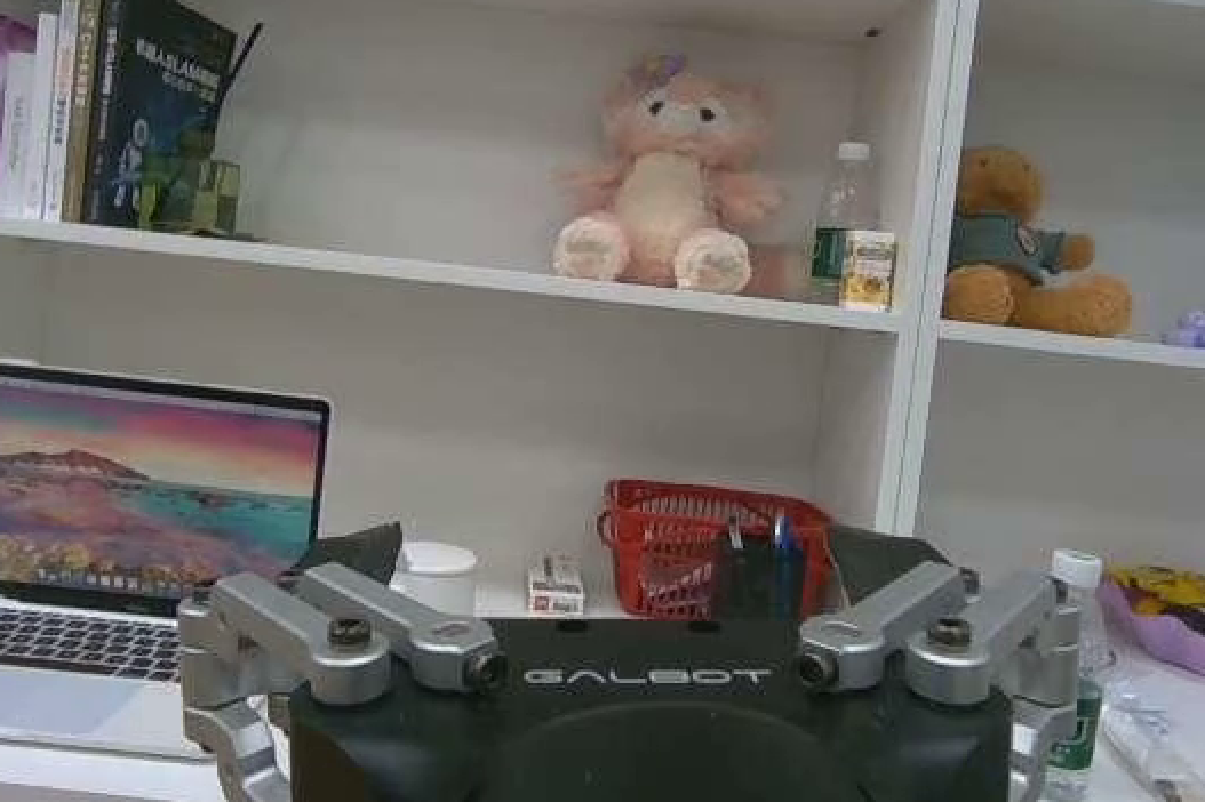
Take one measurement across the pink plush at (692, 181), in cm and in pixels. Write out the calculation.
Actual size ≈ 19.6 cm
Opposite edges: (606, 163), (780, 201)
Size in the image = √((780 − 606)² + (201 − 163)²) = 178 px
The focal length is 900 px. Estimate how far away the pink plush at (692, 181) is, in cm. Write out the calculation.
Depth = focal length × actual size ÷ size in the image = 900 × 19.6 ÷ 178 = 99.1 cm
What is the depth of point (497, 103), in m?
1.09
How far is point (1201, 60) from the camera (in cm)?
98.5
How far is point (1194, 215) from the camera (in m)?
1.09
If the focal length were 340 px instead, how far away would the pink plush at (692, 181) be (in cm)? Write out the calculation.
Depth = focal length × actual size ÷ size in the image = 340 × 19.6 ÷ 178 = 37.4 cm
